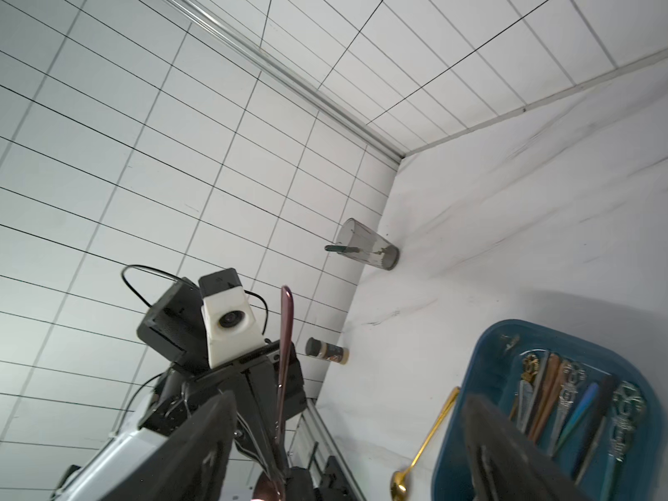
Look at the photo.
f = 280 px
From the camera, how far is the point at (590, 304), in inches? 12.0 inches
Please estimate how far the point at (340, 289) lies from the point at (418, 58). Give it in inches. 22.0 inches
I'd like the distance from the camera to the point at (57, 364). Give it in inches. 23.4 inches
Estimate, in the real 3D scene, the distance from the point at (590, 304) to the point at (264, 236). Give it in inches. 25.4 inches
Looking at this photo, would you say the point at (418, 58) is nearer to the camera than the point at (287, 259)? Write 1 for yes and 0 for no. 1
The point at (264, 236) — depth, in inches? 29.0 inches
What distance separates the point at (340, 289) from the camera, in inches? 32.6 inches
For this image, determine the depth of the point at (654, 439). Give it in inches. 9.0 inches
